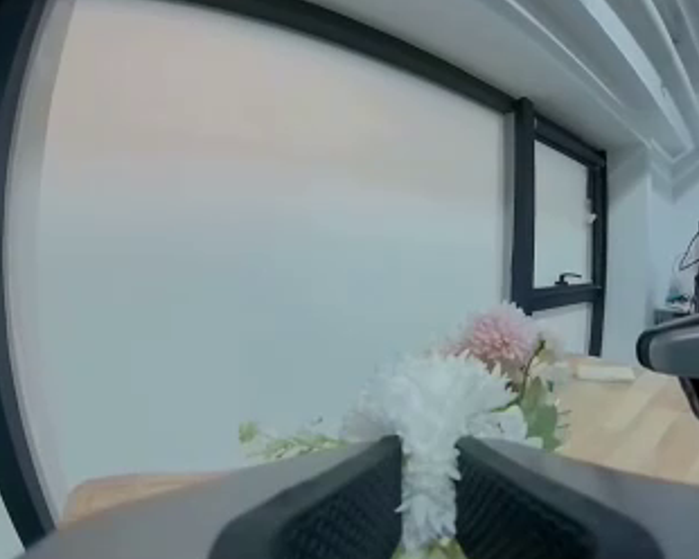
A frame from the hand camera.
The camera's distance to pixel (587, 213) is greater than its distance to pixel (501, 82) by 0.5 m.
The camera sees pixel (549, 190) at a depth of 1.5 m.
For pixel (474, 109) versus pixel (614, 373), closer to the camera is pixel (614, 373).
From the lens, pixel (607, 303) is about 1.7 m away.
